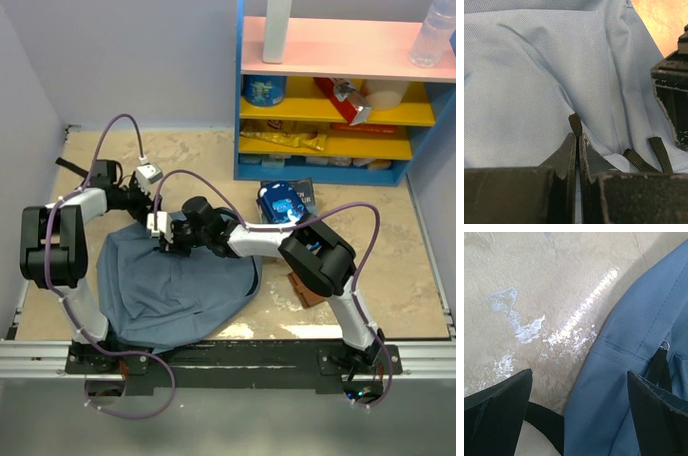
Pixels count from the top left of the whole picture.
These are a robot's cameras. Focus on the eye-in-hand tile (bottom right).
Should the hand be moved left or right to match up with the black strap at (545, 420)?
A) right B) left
B

